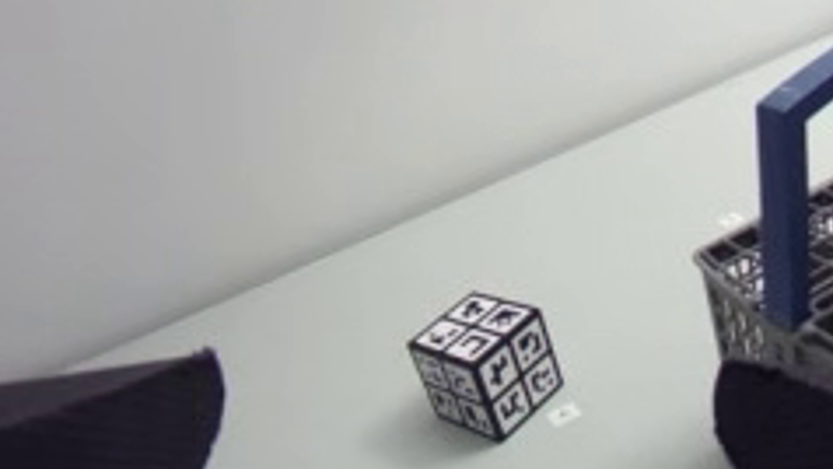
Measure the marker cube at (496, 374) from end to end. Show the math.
Actual span ~ 8.1 cm
Edges: (449, 311), (528, 418)
Apparent span = sqrt((528 - 449)**2 + (418 - 311)**2) = 133 px
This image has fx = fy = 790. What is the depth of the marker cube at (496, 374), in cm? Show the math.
Distance = focal length * actual span / apparent span = 790 * 8.1 / 133 = 48.1 cm
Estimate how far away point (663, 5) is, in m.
0.856
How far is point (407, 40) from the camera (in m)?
0.771
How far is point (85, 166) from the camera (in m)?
0.696
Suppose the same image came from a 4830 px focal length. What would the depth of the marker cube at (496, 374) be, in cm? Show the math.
Distance = focal length * actual span / apparent span = 4830 * 8.1 / 133 = 294.2 cm
